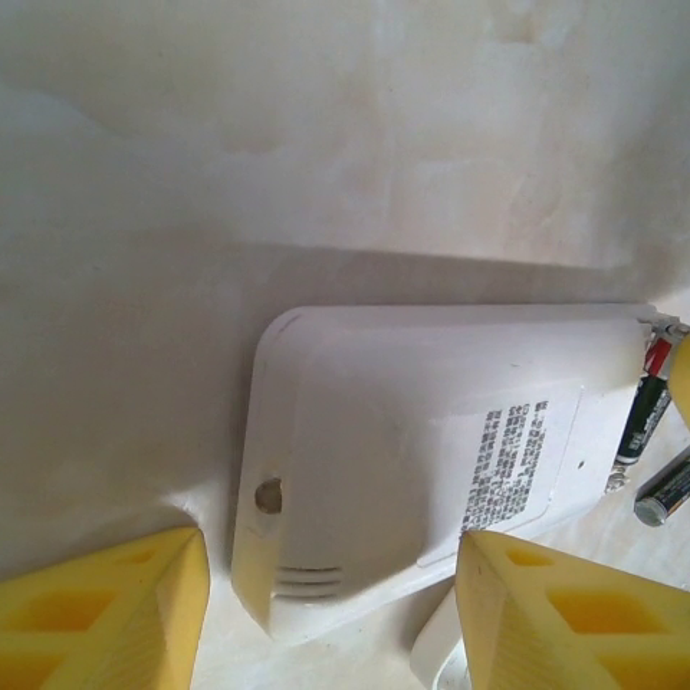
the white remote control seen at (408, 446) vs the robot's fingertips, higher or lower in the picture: higher
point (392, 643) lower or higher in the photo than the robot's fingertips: lower
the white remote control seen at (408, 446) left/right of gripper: right
